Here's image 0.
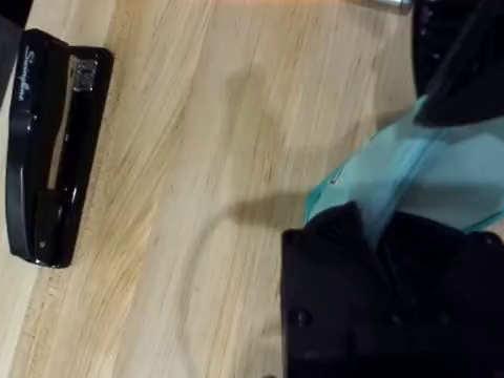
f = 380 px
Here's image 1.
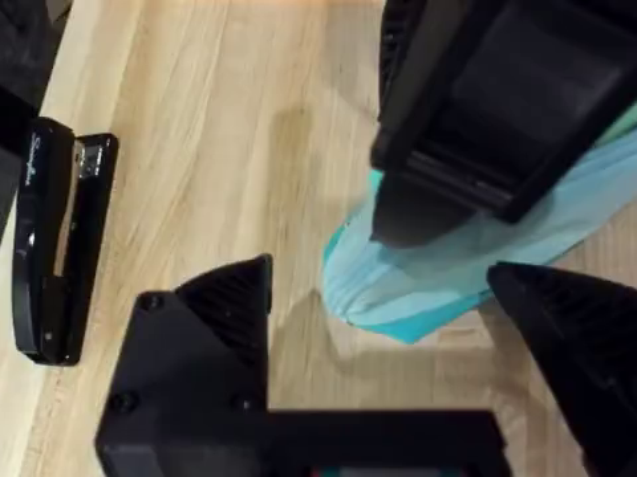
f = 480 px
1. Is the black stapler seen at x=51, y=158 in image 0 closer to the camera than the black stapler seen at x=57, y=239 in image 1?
yes
